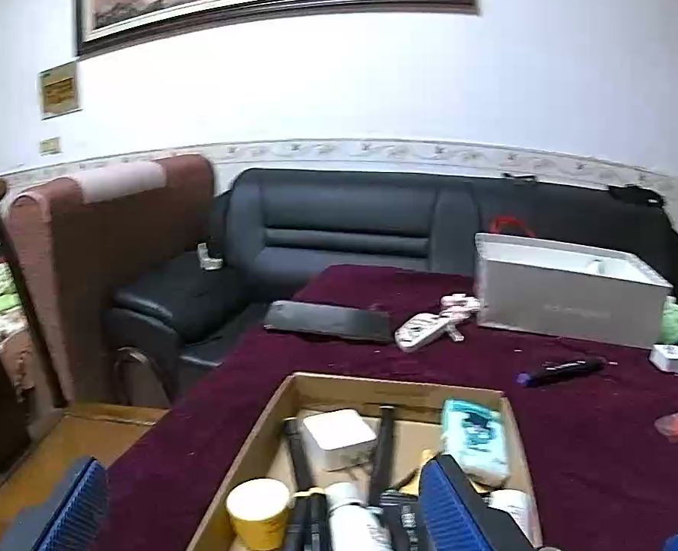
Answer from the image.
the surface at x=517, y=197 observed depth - 1.56m
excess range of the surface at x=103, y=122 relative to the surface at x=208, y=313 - 0.61m
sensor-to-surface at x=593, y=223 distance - 1.48m
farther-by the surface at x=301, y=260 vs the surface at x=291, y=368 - 1.12m
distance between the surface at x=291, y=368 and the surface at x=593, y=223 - 1.41m
